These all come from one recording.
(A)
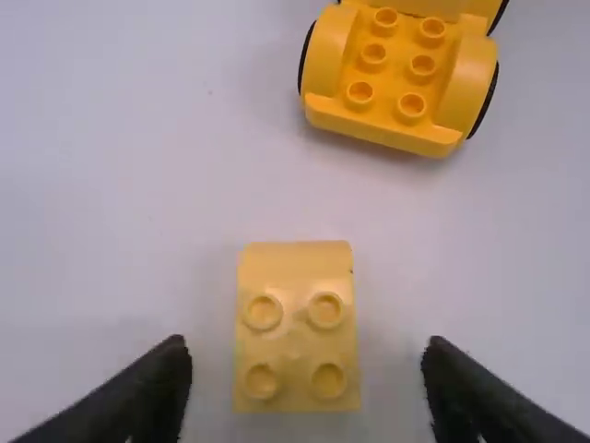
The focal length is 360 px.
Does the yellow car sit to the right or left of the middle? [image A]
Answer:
right
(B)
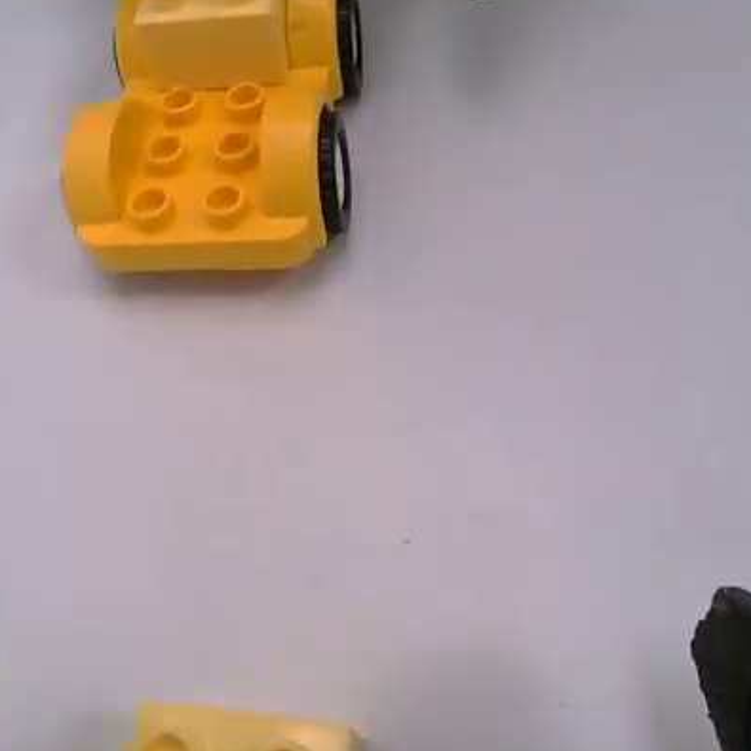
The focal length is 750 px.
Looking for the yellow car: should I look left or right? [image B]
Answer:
left
